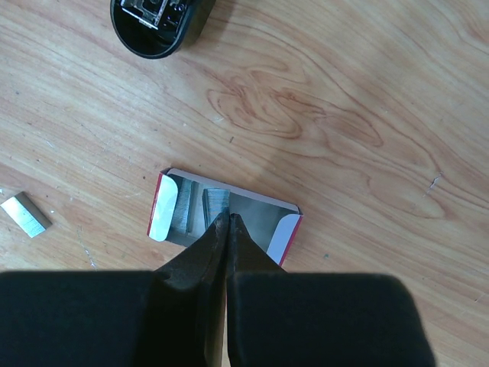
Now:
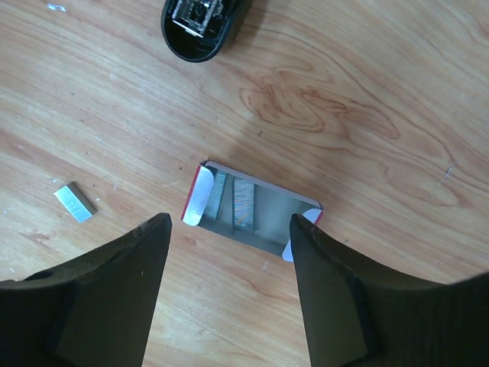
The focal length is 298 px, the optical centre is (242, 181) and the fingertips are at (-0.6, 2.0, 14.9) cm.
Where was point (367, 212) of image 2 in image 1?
[349, 225]
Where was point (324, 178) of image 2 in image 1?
[302, 189]
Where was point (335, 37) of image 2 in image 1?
[313, 34]
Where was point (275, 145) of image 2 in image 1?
[248, 153]
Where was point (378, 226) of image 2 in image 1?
[360, 240]
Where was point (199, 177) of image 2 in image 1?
[162, 187]
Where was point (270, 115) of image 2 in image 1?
[242, 119]
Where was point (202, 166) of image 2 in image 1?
[164, 174]
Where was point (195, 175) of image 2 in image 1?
[158, 184]
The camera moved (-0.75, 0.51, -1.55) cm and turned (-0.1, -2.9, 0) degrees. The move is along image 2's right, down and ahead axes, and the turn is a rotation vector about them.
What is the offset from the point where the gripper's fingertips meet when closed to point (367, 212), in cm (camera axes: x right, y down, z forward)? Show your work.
Match in image 1: (349, 225)
Lens distortion: small
Without the rotation = (349, 225) rotated by (0.1, 2.9, 0) degrees = (366, 225)
Disparity in y = 225 - 212 = 13 px
Pixels from centre = 225 - 181 = 44 px
Depth = (focal length * move down - pixels from centre * move ahead) / disparity = (298 * 0.51 - 44 * (-1.55)) / 13 = (151.98 - (-68.2)) / 13 = 220.18 / 13 = 16.9 cm
Right of the camera = (x - centre x) * depth / focal length = (367 - 242) * 16.9 / 298 = 7.1 cm
Down from the camera = (y - centre y) * depth / focal length = (212 - 181) * 16.9 / 298 = 1.8 cm
From the fingertips = (right, down, depth) - fingertips = (7.1, 1.8, 16.9) - (-0.6, 2.0, 14.9) = (7.7, -0.2, 2.0) cm
If I closed now, would that point be between the fingertips? no
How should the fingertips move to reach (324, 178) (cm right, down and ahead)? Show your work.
Match in image 1: (302, 189)
Lens distortion: small, but the point shifts too little to triangulate reliably
Depth ≈ 16.3 cm
Right of the camera = (x - centre x) * depth / focal length = (324 - 242) * 16.3 / 298 = 4.5 cm
Down from the camera = (y - centre y) * depth / focal length = (178 - 181) * 16.3 / 298 = -0.2 cm
From the fingertips = (right, down, depth) - fingertips = (4.5, -0.2, 16.3) - (-0.6, 2.0, 14.9) = (5.1, -2.2, 1.4) cm
If I closed now, would that point be between the fingertips? no
